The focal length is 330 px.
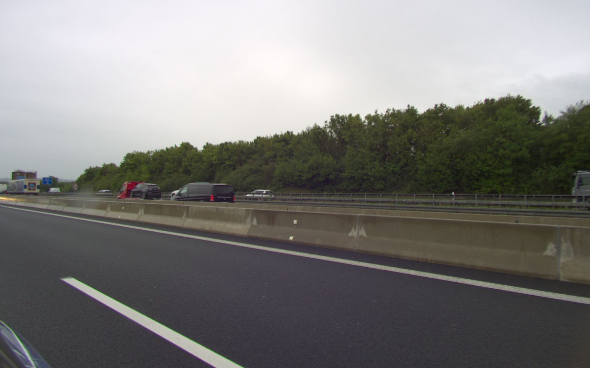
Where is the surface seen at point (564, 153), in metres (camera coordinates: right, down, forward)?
(27.08, -2.98, 34.23)

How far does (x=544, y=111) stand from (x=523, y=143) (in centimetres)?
826

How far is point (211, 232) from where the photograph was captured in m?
10.6

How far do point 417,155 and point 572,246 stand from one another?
134ft

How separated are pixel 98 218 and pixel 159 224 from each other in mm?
6097

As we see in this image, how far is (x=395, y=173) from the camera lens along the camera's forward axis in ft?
156

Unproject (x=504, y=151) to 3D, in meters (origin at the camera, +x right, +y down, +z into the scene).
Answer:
(22.08, -3.36, 35.51)

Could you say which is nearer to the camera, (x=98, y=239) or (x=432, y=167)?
(x=98, y=239)

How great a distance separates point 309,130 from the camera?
6262 centimetres

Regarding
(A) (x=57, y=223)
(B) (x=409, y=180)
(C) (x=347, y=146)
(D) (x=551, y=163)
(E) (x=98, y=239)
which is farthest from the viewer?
(C) (x=347, y=146)

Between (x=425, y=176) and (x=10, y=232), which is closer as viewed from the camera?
(x=10, y=232)

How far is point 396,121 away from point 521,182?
62.3 feet

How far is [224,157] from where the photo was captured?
7230cm

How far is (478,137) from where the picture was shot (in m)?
38.8

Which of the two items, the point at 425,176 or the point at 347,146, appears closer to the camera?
the point at 425,176

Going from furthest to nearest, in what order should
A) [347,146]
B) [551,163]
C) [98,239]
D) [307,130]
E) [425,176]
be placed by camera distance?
1. [307,130]
2. [347,146]
3. [425,176]
4. [551,163]
5. [98,239]

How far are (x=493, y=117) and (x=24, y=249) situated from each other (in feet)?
156

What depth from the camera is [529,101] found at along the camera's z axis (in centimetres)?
4015

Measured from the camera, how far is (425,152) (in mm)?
45364

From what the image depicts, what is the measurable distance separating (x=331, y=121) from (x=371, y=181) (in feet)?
47.4

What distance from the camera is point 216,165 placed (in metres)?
75.1

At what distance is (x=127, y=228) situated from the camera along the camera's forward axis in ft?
40.5

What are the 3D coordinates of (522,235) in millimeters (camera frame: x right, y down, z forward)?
(3753, 831, 5590)
